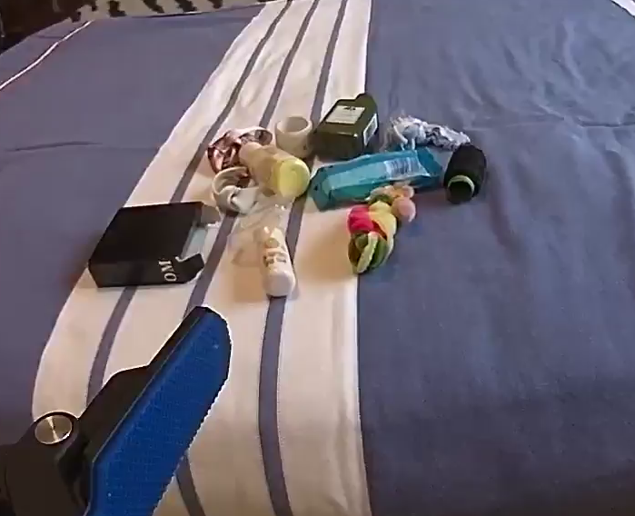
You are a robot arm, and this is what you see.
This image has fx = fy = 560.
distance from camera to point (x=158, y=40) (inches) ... 33.0
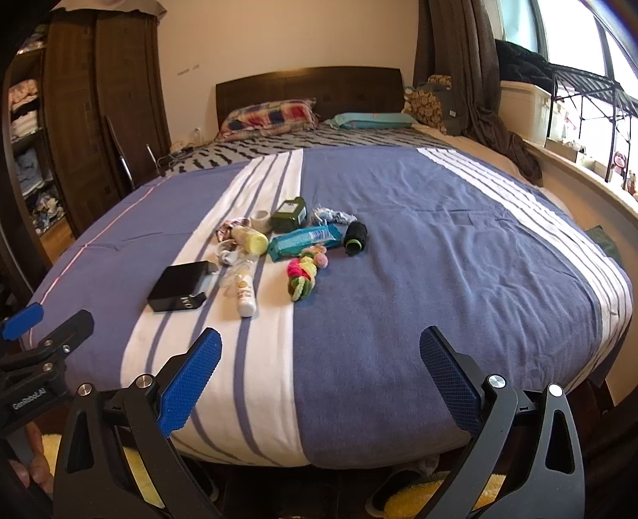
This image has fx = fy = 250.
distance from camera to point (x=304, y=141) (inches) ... 41.9
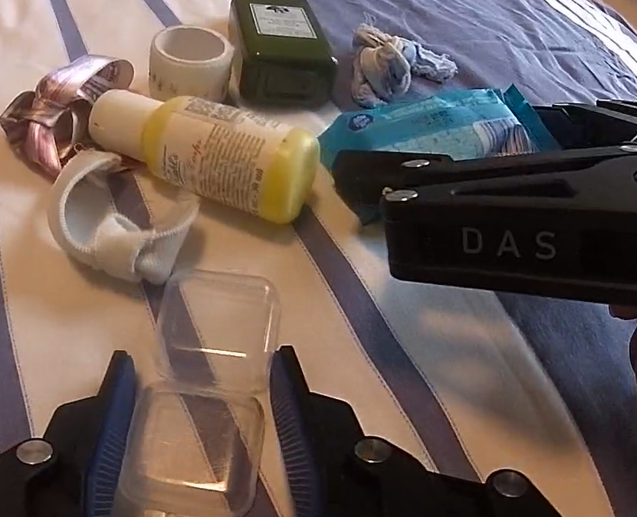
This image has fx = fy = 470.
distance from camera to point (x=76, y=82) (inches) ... 5.7
